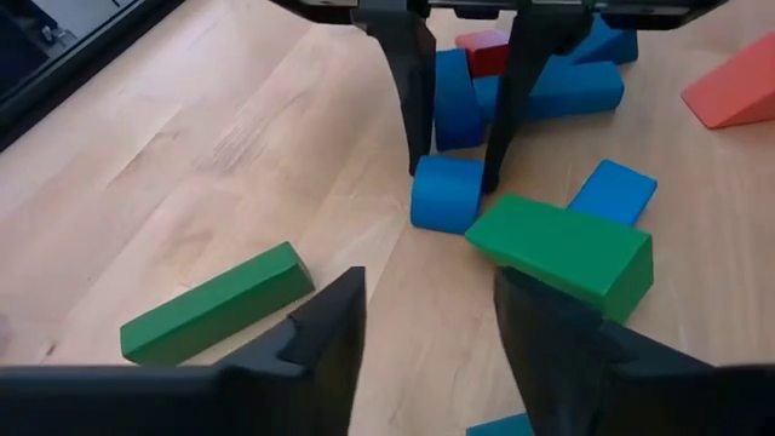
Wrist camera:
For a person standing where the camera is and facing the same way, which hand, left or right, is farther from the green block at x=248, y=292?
right
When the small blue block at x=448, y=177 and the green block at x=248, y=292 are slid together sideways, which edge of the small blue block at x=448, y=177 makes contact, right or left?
left
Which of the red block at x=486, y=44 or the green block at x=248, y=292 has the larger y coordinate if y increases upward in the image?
the red block
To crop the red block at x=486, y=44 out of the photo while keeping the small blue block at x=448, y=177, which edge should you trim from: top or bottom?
top
